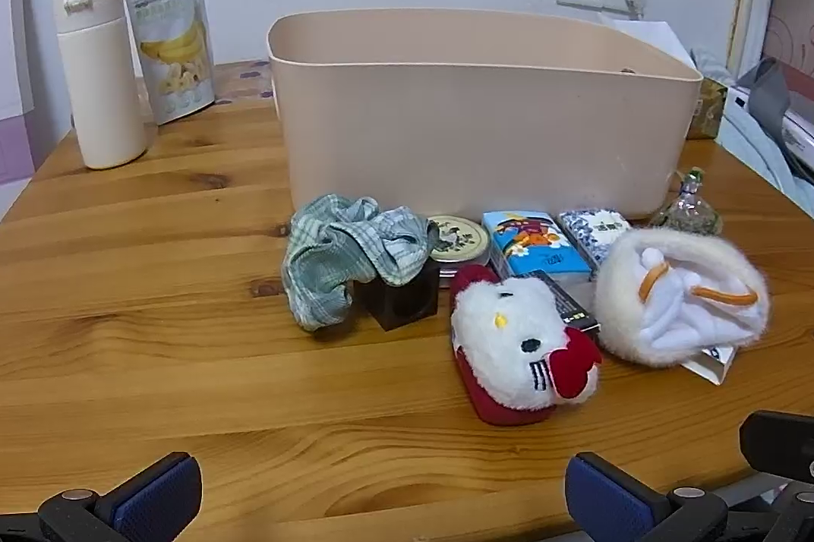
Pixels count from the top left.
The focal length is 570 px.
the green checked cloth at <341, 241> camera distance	25.6 centimeters.
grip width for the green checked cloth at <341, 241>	7.5 centimeters.
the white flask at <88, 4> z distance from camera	36.4 centimeters.
